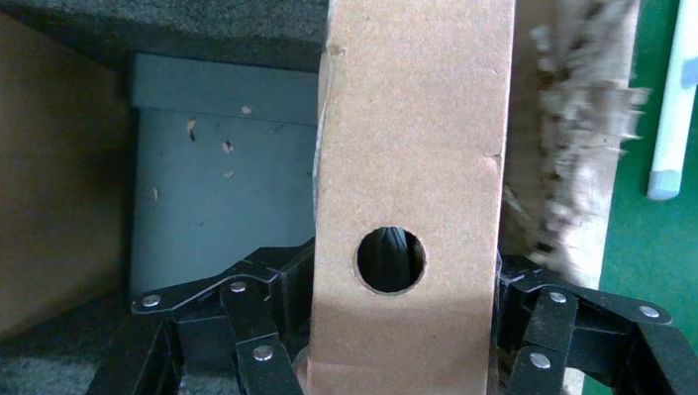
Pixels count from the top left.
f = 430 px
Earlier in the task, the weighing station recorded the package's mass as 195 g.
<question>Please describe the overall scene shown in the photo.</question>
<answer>A black two-sided gripper is positioned around a brown cardboard object that has a round hole in its face. To the left is a recessed area with a blue-grey bottom and a few small scraps on it. To the right are a torn cardboard edge, a green surface and a pale white and light blue stick-like object.</answer>
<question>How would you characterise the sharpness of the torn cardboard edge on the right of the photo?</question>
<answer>Somewhat blurred</answer>
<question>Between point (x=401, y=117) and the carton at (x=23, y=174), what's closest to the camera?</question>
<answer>point (x=401, y=117)</answer>
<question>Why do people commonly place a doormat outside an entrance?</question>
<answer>People use a doormat so that dirt and moisture can be wiped from shoes before entering.</answer>
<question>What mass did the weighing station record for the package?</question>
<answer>195 g</answer>
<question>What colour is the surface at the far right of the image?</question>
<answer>Green</answer>
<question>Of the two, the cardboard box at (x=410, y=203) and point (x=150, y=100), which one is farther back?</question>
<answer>point (x=150, y=100)</answer>
